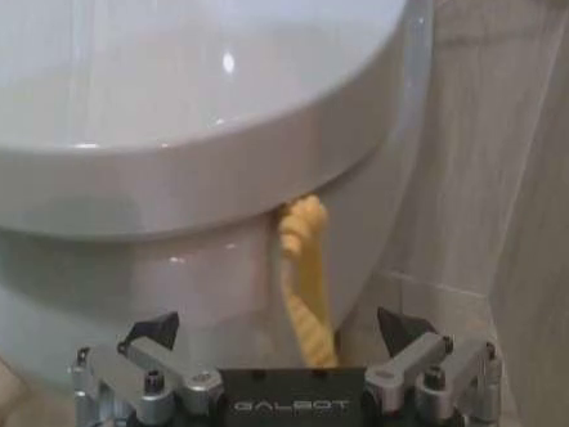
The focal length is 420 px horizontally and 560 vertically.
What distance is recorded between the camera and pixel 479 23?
2.495 ft

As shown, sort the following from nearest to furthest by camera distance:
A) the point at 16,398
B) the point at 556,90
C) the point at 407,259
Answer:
the point at 16,398
the point at 556,90
the point at 407,259

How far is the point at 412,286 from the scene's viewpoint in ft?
3.056

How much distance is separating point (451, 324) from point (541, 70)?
394 millimetres

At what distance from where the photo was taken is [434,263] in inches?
36.20

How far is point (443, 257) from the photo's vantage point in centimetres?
91.2

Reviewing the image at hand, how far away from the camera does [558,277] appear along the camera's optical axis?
2.183 ft

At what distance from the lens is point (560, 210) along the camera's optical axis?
677mm

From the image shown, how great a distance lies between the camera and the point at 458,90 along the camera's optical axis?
0.805m

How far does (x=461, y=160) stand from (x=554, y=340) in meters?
0.300

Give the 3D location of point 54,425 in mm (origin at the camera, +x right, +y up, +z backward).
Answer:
(-320, -221, -568)

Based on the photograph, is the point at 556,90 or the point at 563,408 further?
the point at 556,90

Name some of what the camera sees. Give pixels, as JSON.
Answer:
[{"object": "lid", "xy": [183, 49]}, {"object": "yellow tag", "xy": [307, 279]}]

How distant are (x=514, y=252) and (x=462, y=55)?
30.2 cm

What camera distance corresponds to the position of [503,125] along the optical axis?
80.0 centimetres

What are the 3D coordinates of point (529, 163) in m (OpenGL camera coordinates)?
(0.459, 0.070, -0.792)

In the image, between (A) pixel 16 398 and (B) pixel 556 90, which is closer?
(A) pixel 16 398

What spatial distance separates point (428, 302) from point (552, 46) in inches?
16.85
